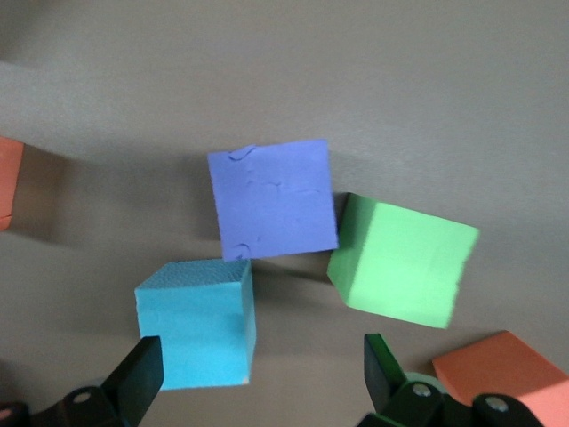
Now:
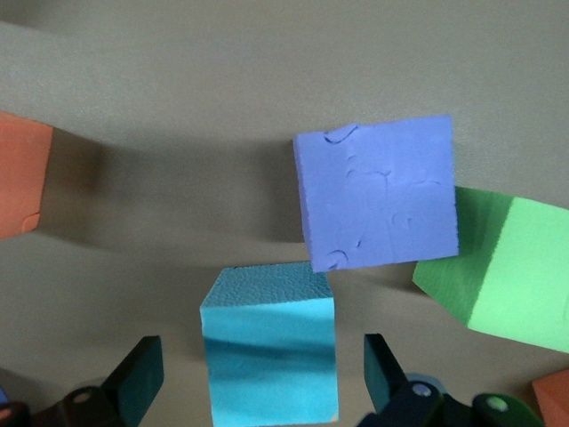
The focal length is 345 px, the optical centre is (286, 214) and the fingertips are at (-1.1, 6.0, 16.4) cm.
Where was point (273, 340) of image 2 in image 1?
[193, 316]
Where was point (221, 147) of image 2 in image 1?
[165, 161]
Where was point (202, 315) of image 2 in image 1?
[136, 295]
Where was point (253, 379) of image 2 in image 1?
[179, 349]
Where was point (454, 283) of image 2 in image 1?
[345, 272]
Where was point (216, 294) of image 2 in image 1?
[152, 280]
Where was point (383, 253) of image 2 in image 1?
[278, 246]
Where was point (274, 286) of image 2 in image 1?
[200, 275]
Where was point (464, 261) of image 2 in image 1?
[350, 253]
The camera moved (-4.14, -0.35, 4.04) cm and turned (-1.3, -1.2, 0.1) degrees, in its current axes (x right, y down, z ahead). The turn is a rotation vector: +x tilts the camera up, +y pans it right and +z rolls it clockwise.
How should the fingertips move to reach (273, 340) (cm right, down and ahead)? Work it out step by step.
Same point in image 1: (193, 316)
Lens distortion: small
Corrected for the turn = (193, 316) rotated by (1.3, 1.2, -0.1) degrees = (201, 307)
Disparity in x = 201 − 273 = -72 px
Pixels from centre = 201 − 286 = -85 px
Depth = (focal length × move right − pixels from centre × move ahead) / disparity = (345 × (-4.14) − (-85) × 4.04) / (-72) = (-1428.3 − (-343.4)) / (-72) = -1084.9 / (-72) = 15.1 cm
Right of the camera = (x − centre x) × depth / focal length = (273 − 286) × 15.1 / 345 = -0.6 cm
Down from the camera = (y − centre y) × depth / focal length = (340 − 214) × 15.1 / 345 = 5.5 cm
From the fingertips = (right, down, depth) − fingertips = (-0.6, 5.5, 15.1) − (-1.1, 6.0, 16.4) = (0.5, -0.5, -1.3) cm
Between the fingers? yes
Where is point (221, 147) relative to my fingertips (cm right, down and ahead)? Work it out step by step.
Same point in image 1: (165, 161)
Lens distortion: small
Corrected for the turn = (165, 161) rotated by (1.3, 1.2, -0.1) degrees = (173, 154)
Disparity in x = 173 − 221 = -48 px
Pixels from centre = 173 − 286 = -113 px
Depth = (focal length × move right − pixels from centre × move ahead) / disparity = (345 × (-4.14) − (-113) × 4.04) / (-48) = (-1428.3 − (-456.52)) / (-48) = -971.78 / (-48) = 20.2 cm
Right of the camera = (x − centre x) × depth / focal length = (221 − 286) × 20.2 / 345 = -3.8 cm
Down from the camera = (y − centre y) × depth / focal length = (147 − 214) × 20.2 / 345 = -3.9 cm
From the fingertips = (right, down, depth) − fingertips = (-3.8, -3.9, 20.2) − (-1.1, 6.0, 16.4) = (-2.7, -9.9, 3.8) cm
Between the fingers? no
